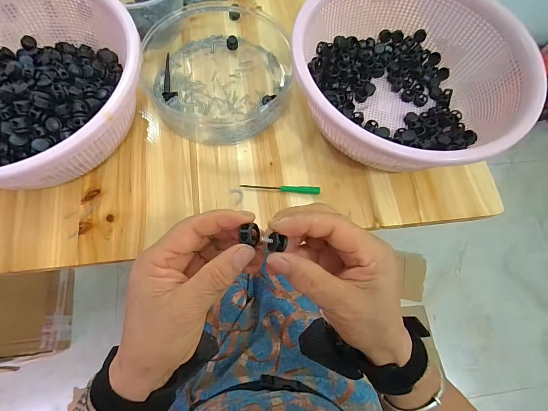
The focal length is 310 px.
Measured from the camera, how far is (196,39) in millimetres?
482

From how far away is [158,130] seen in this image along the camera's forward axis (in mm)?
419

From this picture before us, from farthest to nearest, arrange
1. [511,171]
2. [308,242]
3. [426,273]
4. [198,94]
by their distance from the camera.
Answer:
[511,171] > [426,273] > [198,94] > [308,242]

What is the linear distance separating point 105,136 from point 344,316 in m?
0.312

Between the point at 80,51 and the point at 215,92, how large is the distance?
0.188m

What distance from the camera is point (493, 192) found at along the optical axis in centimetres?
41.0

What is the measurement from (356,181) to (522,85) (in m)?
0.213

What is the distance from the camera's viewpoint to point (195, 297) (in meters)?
0.208

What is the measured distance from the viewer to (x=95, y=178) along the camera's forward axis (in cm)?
39.2

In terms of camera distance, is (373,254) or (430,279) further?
(430,279)

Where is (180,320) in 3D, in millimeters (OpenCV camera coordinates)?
(-61, 75, 203)

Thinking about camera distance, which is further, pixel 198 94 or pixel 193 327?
pixel 198 94

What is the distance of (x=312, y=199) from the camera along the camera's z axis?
393 mm

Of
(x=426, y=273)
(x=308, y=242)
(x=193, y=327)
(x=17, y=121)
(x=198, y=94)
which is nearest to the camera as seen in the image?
(x=193, y=327)

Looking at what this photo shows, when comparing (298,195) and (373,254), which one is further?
(298,195)

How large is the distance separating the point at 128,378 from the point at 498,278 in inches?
54.69

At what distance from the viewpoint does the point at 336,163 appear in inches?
16.36

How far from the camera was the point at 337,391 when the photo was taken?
452mm

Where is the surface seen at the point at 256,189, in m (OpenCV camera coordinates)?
(-0.022, -0.021, 0.397)

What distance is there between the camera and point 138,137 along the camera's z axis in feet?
1.361

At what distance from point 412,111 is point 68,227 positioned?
472 millimetres

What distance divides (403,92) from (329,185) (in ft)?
0.609

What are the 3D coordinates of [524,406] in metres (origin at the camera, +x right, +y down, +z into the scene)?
(0.815, 0.654, 1.038)
